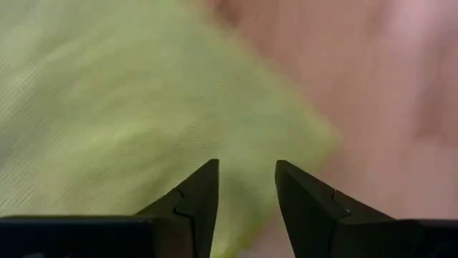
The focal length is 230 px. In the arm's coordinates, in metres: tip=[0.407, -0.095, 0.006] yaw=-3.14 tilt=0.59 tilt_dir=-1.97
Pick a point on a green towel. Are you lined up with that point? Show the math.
Green towel: at (139, 95)
Going straight down, the gripper lands at: (244, 172)
Error right in the image ≈ -0.054 m
Error up in the image ≈ 0.036 m
Image right, in the arm's axes = (cos(yaw), sin(yaw)) = (cos(-3.14), sin(-3.14)) = (-1.000, -0.002)
Image up, in the arm's axes = (-sin(yaw), cos(yaw)) = (0.002, -1.000)
Move = error right × image right + error up × image up = -0.054 × (-1.000, -0.002) + 0.036 × (0.002, -1.000) = (0.054, -0.036) m
New position = tip + move = (0.407, -0.095) + (0.054, -0.036) = (0.461, -0.131) m
Distance to move = √(0.054² + (-0.036)²) = 0.065 m
Lined up (within 0.02 m)? 0.065 ≥ 0.02, so no
